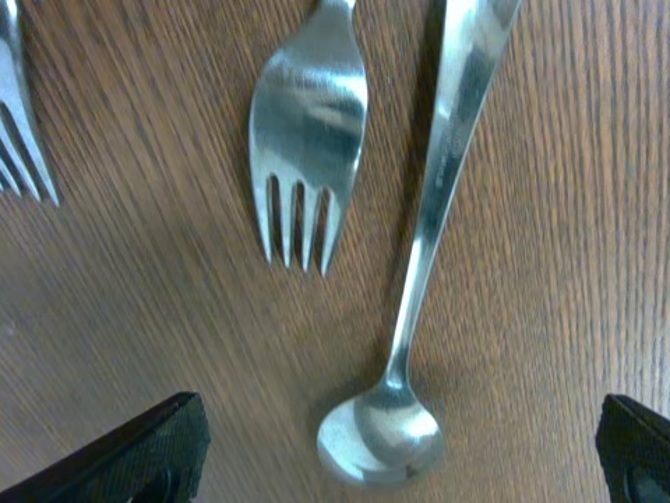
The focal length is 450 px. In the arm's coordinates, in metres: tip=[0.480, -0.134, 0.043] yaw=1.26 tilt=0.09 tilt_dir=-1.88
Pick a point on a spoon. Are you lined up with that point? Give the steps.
Spoon: at (415, 280)
Where the gripper would land: (410, 300)
Offset right in the image ≈ 0.001 m
Offset up in the image ≈ 0.008 m
Image right, in the arm's axes = (cos(yaw), sin(yaw)) = (cos(1.26), sin(1.26)) = (0.306, 0.952)
Image up, in the arm's axes = (-sin(yaw), cos(yaw)) = (-0.952, 0.306)
Move = offset right * image right + offset up * image up = 0.001 * (0.306, 0.952) + 0.008 * (-0.952, 0.306) = (-0.007, 0.003) m
New position = tip + move = (0.480, -0.134) + (-0.007, 0.003) = (0.473, -0.131) m
Length of the move = sqrt((-0.007)^2 + 0.003^2) = 0.008 m
Lined up (within 0.02 m)? 0.008 < 0.02, so yes
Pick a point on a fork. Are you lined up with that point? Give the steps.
Fork: at (307, 133)
Where the gripper would land: (410, 300)
Offset right in the image ≈ -0.024 m
Offset up in the image ≈ 0.052 m
Image right, in the arm's axes = (cos(yaw), sin(yaw)) = (cos(1.26), sin(1.26)) = (0.306, 0.952)
Image up, in the arm's axes = (-sin(yaw), cos(yaw)) = (-0.952, 0.306)
Move = offset right * image right + offset up * image up = -0.024 * (0.306, 0.952) + 0.052 * (-0.952, 0.306) = (-0.057, -0.007) m
New position = tip + move = (0.480, -0.134) + (-0.057, -0.007) = (0.423, -0.141) m
Length of the move = sqrt((-0.057)^2 + (-0.007)^2) = 0.057 m
Lined up (within 0.02 m)? 0.057 >= 0.02, so no
